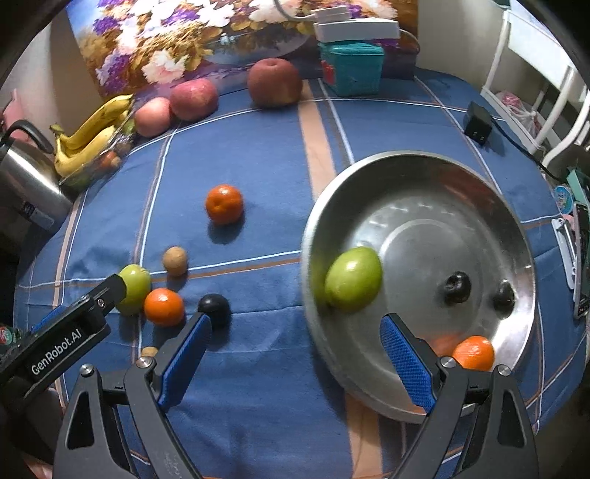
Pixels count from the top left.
In camera coordinates, pixel [173, 158] has a depth of 0.26 m.
Seen from the camera, the pan at pixel [424, 206] lies at a depth of 0.20 m.
Between pixel [267, 412] and pixel [443, 131], the one lying at greater depth is pixel [443, 131].
In the depth comparison of pixel [437, 327] and pixel [261, 148], the closer one is pixel [437, 327].
The depth of pixel [424, 308] is 0.16 m.
Between the pan at pixel [424, 206] and pixel [424, 308], the distance is 0.10 m.
